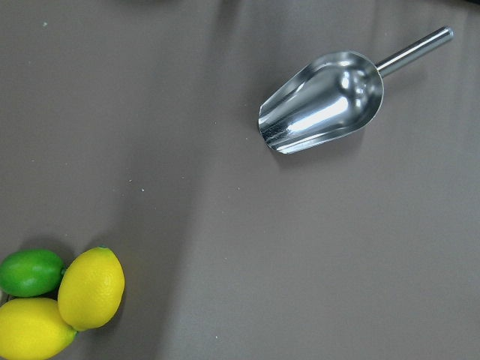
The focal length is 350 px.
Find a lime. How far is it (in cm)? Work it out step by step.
Position in the image: (30, 271)
Opposite edges: (32, 249), (32, 296)
Size in pixels = 296 - 249 = 47 px
Physical size: about 5.1 cm
Distance = focal length * physical size / size in pixels = 350 * 5.1 / 47 = 38.0 cm
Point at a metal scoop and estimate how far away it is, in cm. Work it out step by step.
Position in the image: (323, 104)
Opposite edges: (346, 52), (369, 121)
Size in pixels = sqrt((369 - 346)^2 + (121 - 52)^2) = 73 px
Physical size: about 8.7 cm
Distance = focal length * physical size / size in pixels = 350 * 8.7 / 73 = 41.7 cm
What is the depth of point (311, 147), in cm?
43.4
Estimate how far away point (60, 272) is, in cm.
39.5
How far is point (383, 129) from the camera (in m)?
0.437
